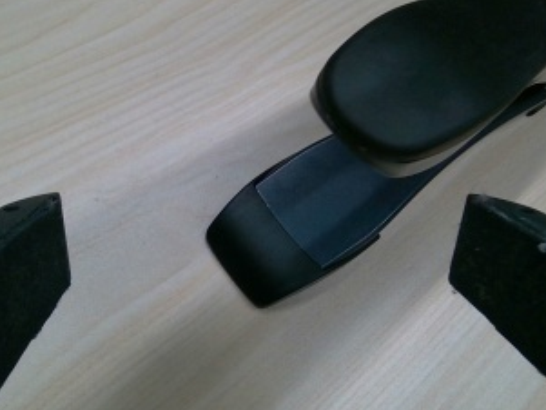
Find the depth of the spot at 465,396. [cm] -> 15.9
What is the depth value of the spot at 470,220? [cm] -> 9.2
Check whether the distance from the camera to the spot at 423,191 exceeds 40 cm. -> Nope.
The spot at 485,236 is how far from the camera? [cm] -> 8.8
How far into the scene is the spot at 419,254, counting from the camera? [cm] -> 18.1
